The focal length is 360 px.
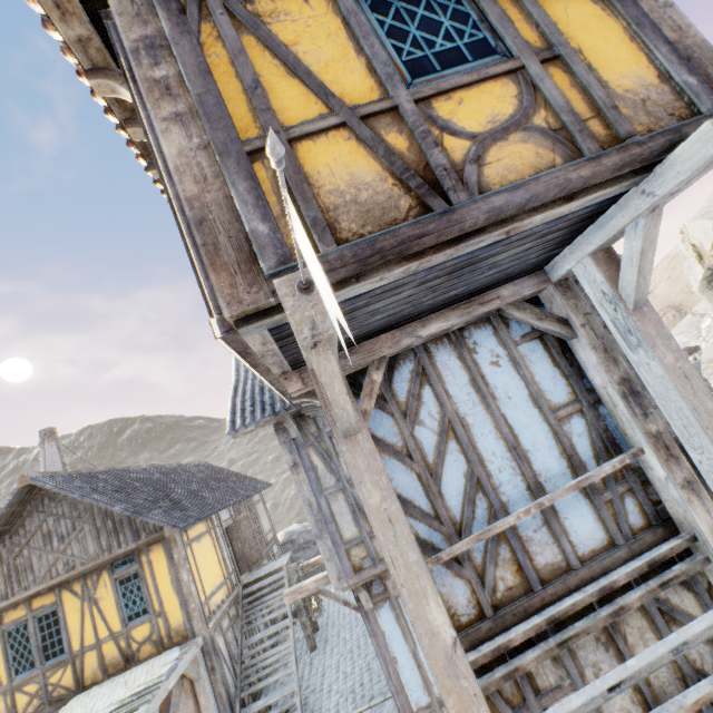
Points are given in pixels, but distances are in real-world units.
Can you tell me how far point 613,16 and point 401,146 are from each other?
2.12 metres

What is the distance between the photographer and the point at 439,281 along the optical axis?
9.53 feet

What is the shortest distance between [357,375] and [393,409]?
533mm

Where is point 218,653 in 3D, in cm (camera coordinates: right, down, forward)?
(-391, 844, 1013)

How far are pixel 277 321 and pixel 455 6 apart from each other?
9.10ft

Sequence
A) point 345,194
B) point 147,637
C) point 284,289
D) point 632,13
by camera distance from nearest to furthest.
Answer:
1. point 284,289
2. point 345,194
3. point 632,13
4. point 147,637

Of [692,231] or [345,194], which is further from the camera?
[692,231]

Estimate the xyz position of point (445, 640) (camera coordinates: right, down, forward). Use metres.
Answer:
(0.60, 1.94, 2.43)

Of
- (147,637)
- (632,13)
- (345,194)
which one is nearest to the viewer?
(345,194)

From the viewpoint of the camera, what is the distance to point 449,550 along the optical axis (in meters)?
3.23

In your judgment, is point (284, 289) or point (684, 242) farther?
point (684, 242)

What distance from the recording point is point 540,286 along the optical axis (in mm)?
3809

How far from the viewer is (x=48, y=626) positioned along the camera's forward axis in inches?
387

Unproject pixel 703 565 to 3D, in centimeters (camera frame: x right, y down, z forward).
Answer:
(318, 192, 327)

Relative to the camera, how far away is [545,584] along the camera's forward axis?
135 inches

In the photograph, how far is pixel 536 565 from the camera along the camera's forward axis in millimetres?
3471

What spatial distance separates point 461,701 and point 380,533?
3.75ft

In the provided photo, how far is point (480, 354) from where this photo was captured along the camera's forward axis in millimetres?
3996

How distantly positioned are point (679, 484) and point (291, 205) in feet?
14.1

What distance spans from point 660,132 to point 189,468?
21.1 metres

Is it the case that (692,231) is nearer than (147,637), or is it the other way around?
(147,637)

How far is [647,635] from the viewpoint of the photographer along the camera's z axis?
11.0ft

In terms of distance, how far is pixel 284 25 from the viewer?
2.58 m
